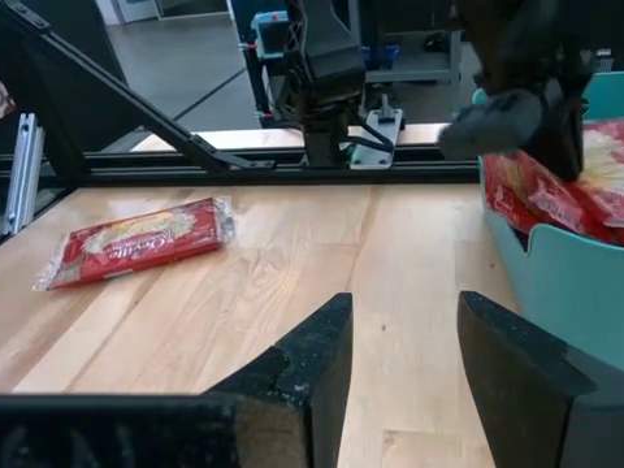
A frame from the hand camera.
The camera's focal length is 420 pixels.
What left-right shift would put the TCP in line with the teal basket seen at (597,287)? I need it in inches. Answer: Roughly 4.5 in to the right for the teal basket seen at (597,287).
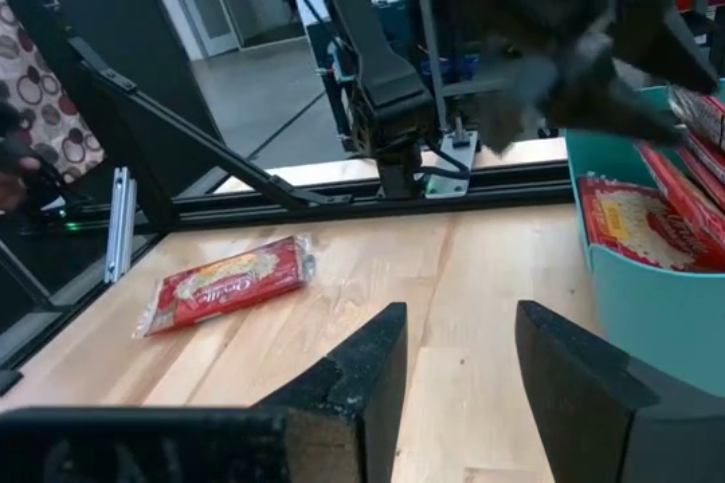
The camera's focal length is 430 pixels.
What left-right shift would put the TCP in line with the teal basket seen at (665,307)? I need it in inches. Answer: Roughly 4.6 in to the right for the teal basket seen at (665,307).
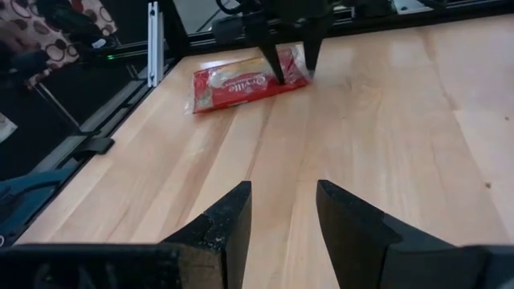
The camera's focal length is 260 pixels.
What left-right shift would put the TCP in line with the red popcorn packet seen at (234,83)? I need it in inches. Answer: Roughly 1.7 in to the left for the red popcorn packet seen at (234,83).
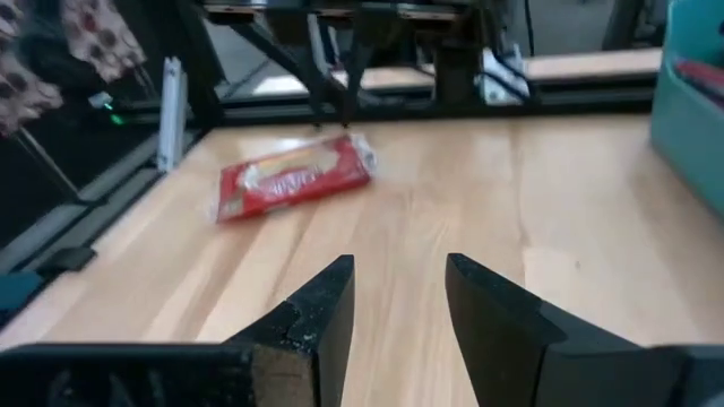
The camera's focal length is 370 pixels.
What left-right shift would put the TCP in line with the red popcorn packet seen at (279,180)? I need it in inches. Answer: Roughly 4.0 in to the left for the red popcorn packet seen at (279,180).
